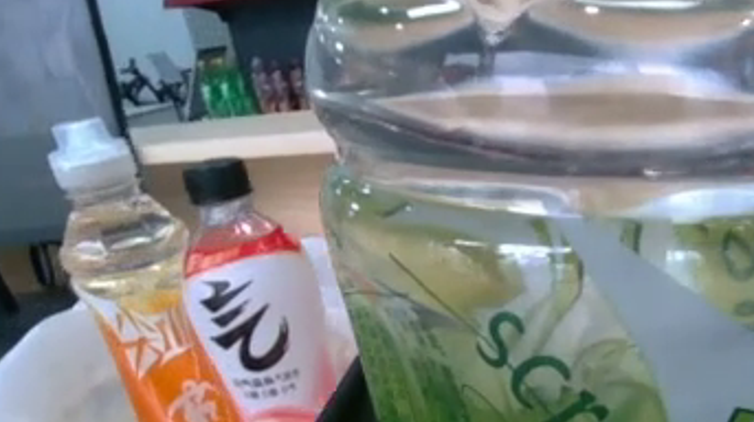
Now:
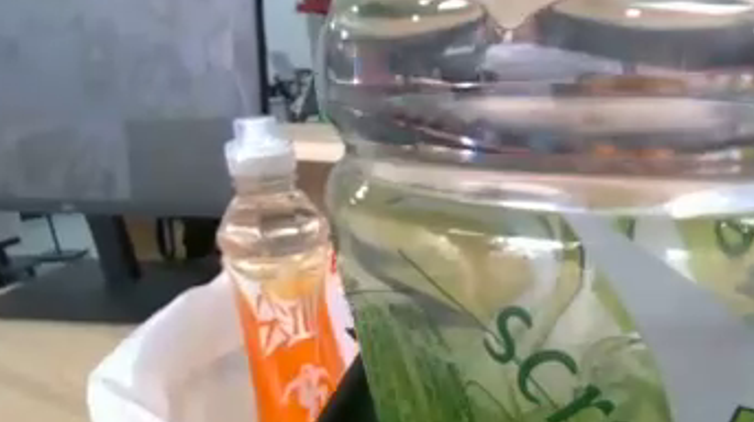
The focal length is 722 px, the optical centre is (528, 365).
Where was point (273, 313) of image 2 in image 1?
[138, 331]
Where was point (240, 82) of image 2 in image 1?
[86, 87]
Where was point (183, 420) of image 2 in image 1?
out of view
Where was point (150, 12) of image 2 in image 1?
out of view
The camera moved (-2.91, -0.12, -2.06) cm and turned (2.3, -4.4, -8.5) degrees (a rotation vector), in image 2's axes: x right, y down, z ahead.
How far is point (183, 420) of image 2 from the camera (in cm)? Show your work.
In image 1: out of view, so can't triangulate
Estimated depth: about 48.4 cm
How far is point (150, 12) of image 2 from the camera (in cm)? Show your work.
In image 1: out of view, so can't triangulate
Estimated depth: about 76.3 cm
